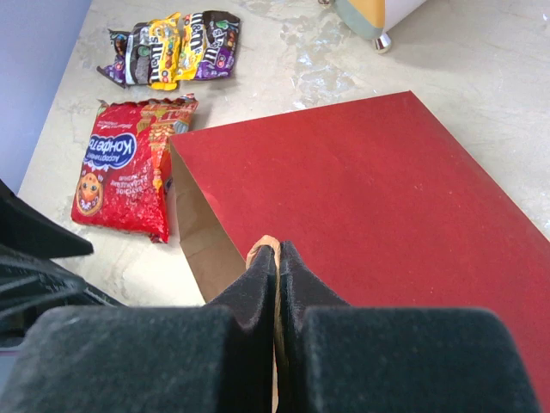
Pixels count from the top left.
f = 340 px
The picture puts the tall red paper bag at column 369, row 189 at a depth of 9.8 inches.
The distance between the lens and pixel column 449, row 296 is 8.3 inches.
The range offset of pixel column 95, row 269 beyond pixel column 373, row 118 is 10.9 inches.
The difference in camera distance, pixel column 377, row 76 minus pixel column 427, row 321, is 16.8 inches.
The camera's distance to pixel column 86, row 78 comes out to 26.7 inches.
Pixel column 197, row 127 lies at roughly 21.9 inches from the camera.
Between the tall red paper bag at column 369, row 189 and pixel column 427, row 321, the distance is 8.8 inches.
